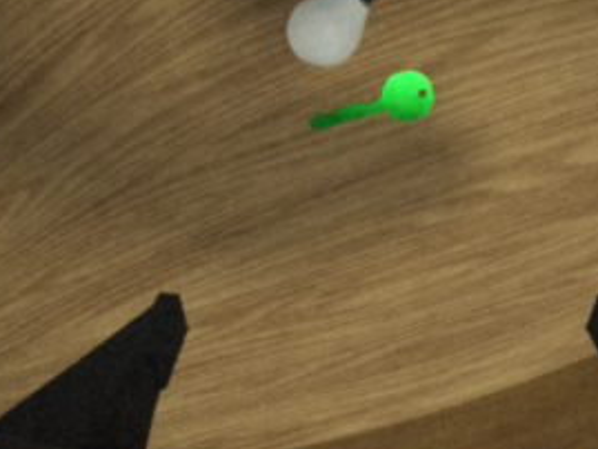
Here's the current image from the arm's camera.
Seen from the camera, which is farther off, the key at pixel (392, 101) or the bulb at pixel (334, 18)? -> The key is deeper.
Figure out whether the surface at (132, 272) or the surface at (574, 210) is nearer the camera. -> The surface at (574, 210) is closest.
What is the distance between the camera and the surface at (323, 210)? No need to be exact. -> I'd say 22 cm.
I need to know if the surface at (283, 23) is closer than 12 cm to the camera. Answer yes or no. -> no
